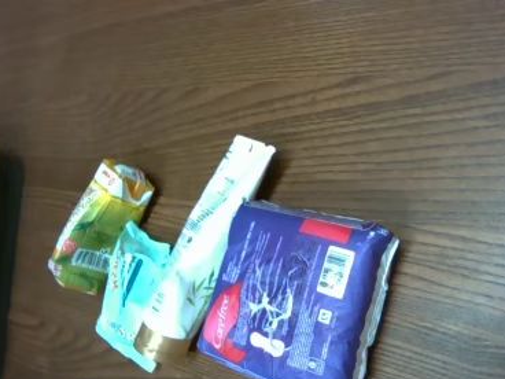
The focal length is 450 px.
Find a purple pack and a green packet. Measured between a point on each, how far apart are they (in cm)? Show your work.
Purple pack: pixel (299, 293), depth ~ 30.7 cm
Green packet: pixel (117, 197), depth ~ 43.1 cm
Offset across the image ~ 19.8 cm
Depth offset = 43.1 - 30.7 = 12.4 cm
Distance = sqrt(offset across the image**2 + depth offset**2) = sqrt(19.8**2 + 12.4**2) = 23.4 cm
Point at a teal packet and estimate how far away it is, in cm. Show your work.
Location: (142, 254)
Edge pixels: (124, 355), (141, 230)
Span in pixels = sqrt((141 - 124)**2 + (355 - 230)**2) = 126 px
True span ~ 12.7 cm
Distance from the camera = focal length * true span / span in pixels = 450 * 12.7 / 126 = 45.4 cm
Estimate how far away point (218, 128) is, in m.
0.439
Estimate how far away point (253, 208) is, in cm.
34.3
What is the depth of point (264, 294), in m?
0.320
